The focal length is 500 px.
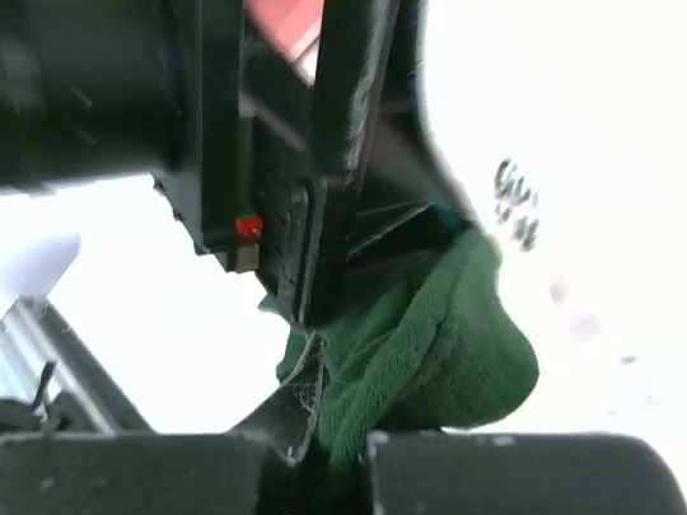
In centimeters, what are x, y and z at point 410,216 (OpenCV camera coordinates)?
(2.2, -1.3, 16.2)

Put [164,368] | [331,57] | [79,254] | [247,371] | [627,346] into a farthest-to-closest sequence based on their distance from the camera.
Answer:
[79,254] > [164,368] > [247,371] > [627,346] > [331,57]

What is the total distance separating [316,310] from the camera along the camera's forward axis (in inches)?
5.73

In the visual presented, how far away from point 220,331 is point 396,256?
16.18 inches

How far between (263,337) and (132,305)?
0.206 metres

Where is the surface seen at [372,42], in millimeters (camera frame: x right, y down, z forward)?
(6, -45, 105)

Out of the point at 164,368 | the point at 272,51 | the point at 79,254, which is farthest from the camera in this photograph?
the point at 79,254

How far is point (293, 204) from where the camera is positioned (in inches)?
5.32

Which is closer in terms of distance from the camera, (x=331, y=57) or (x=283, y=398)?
(x=283, y=398)

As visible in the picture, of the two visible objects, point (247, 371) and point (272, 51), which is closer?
point (272, 51)

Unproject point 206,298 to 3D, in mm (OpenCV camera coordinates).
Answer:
(-156, 47, 567)

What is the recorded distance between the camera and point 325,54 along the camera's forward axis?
0.116 meters

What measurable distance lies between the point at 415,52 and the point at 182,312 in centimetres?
50.8

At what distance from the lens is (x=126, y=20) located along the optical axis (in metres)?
0.120

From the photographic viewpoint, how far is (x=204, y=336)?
0.545 metres

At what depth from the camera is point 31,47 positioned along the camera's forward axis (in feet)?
0.361

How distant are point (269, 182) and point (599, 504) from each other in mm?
125

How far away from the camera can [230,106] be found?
0.129 metres

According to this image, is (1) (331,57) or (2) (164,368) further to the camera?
(2) (164,368)

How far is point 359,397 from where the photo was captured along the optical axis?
9.3cm

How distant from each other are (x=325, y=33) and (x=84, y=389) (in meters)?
0.590

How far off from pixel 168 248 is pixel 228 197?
0.519 metres

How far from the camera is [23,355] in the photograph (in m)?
0.654
